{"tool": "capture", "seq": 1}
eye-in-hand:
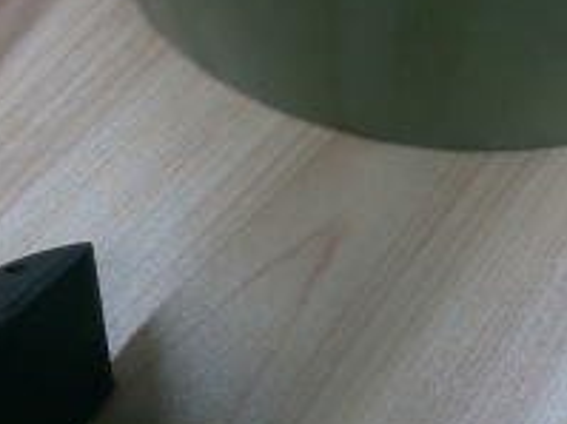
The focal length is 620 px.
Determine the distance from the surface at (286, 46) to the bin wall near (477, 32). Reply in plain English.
Best guess: 1.2in.

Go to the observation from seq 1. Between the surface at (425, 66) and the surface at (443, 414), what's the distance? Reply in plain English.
They're about 2.1in apart.

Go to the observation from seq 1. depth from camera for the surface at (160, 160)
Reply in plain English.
4.6in from the camera.

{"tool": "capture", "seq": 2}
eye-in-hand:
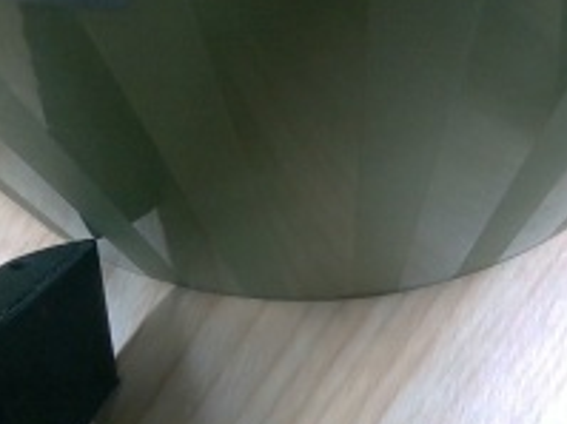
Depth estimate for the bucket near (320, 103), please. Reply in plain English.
2.1in.

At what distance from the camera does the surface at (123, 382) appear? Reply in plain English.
Looks like 3.8in.

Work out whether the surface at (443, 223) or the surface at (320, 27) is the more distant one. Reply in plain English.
The surface at (443, 223) is more distant.

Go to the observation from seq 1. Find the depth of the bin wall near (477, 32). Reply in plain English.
3.5in.

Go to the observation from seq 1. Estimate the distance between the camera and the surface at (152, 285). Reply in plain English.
The camera is 4.1in from the surface at (152, 285).

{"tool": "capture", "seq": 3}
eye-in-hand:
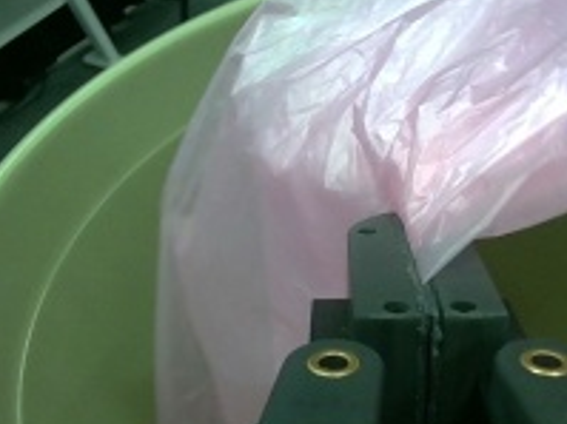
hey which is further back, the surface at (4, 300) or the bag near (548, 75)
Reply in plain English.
The surface at (4, 300) is deeper.

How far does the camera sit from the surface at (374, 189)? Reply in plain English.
Looks like 4.8in.

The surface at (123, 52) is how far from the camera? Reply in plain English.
It's roughly 84.2in from the lens.

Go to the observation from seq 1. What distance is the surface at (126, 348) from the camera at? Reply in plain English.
Depth: 4.0in.

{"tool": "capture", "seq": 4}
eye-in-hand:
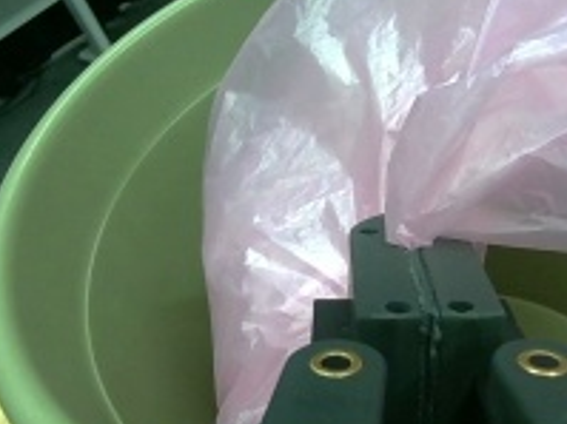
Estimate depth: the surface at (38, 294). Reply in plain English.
Looks like 6.1in.

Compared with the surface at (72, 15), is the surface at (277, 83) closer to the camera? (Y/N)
Y

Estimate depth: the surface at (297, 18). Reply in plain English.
Depth: 6.8in.

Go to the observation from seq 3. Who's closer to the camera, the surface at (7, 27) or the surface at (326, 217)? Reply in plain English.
The surface at (326, 217) is nearer.

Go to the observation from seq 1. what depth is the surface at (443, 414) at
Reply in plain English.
Looks like 3.6in.

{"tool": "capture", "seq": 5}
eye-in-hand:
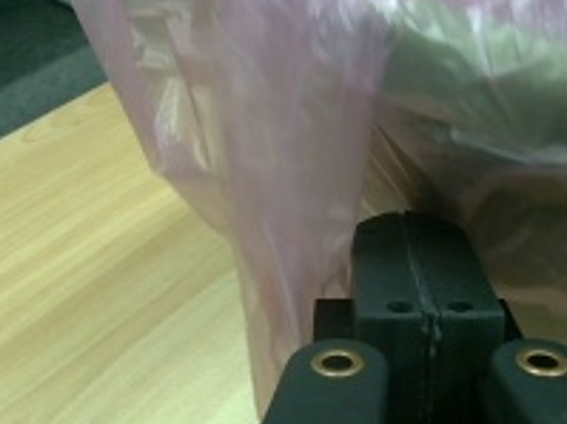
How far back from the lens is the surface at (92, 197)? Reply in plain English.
The depth is 14.1in.

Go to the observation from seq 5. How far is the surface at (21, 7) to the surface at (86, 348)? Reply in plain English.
That's roughly 76.9in.

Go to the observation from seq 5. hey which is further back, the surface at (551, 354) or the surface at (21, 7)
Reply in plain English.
The surface at (21, 7).

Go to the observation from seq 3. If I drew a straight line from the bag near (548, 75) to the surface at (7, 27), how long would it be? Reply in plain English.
It's about 80.8in.

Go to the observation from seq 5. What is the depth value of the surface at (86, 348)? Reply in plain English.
Close to 11.1in.

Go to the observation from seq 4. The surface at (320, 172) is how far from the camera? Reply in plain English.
Around 5.7in.

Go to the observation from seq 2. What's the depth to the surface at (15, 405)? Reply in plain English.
Depth: 2.7in.

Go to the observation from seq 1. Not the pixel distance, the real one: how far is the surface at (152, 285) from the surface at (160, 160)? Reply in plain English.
Around 1.0in, point to point.

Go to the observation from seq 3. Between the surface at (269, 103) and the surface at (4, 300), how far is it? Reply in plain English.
About 3.8in.

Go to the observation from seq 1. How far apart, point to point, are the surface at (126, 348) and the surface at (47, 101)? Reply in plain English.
The distance is about 2.1in.

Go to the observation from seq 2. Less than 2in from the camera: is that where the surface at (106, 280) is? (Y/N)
N

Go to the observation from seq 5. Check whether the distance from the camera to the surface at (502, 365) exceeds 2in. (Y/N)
Y

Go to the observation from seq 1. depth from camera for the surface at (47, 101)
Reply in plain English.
Somewhere near 5.0in.

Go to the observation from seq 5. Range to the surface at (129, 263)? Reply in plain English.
About 12.6in from the camera.

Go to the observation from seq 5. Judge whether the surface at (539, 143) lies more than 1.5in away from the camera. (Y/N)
Y

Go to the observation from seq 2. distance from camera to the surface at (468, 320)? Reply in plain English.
Roughly 3.8in.

